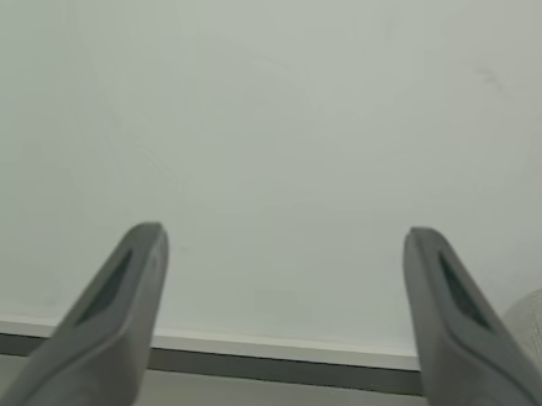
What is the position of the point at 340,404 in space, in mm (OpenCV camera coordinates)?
(92, 271, 805)

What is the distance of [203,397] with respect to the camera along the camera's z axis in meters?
0.824

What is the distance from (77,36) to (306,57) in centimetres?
26.2

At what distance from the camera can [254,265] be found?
77.6cm

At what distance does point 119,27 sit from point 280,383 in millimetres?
511

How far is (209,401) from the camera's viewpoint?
81.5cm

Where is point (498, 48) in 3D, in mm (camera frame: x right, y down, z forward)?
(233, -159, 613)

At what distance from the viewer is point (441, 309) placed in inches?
3.47

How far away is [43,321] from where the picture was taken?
867 millimetres

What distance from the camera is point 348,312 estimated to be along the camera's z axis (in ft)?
2.564

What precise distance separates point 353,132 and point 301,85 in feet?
0.258

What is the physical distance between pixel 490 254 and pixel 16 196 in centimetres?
60.3

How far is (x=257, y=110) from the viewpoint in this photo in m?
0.687

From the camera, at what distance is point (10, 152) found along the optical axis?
765mm

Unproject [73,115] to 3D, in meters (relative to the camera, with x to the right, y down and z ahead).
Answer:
(-0.237, -0.105, 0.729)

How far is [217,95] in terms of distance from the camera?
0.687 m

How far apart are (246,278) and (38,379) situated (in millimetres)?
714
